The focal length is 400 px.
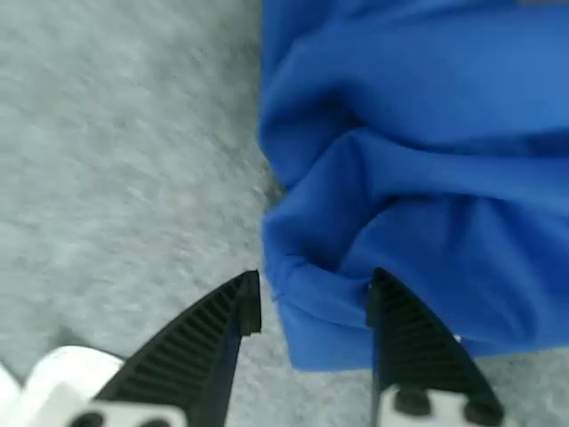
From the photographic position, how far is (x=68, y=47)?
0.595 feet

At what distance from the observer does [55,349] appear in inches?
8.37

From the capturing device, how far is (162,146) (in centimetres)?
18.6

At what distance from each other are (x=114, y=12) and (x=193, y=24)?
0.036 metres

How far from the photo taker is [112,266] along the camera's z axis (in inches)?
7.89

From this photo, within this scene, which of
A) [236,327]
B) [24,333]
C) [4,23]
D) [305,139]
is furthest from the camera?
[24,333]

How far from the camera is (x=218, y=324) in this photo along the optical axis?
0.345 feet

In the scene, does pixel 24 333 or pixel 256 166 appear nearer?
pixel 256 166

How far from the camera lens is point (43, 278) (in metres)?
0.204

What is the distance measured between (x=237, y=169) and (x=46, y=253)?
0.106m

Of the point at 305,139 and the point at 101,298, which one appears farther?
the point at 101,298

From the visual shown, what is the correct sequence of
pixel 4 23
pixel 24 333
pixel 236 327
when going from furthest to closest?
1. pixel 24 333
2. pixel 4 23
3. pixel 236 327

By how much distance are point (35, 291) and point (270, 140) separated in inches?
5.80

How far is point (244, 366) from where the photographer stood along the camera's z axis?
0.682 ft

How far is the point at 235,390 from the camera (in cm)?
21.2

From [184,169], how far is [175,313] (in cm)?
7.4

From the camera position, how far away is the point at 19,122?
0.621 feet

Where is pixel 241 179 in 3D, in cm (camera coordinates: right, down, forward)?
(-2.0, -1.6, 18.7)

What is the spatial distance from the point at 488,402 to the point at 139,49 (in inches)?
7.16

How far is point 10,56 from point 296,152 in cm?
14.1

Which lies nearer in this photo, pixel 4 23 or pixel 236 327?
pixel 236 327

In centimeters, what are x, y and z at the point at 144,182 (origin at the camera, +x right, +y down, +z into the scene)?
(-6.6, -1.5, 19.0)

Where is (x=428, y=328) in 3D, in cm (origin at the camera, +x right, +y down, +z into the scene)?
(3.6, 2.8, 10.1)
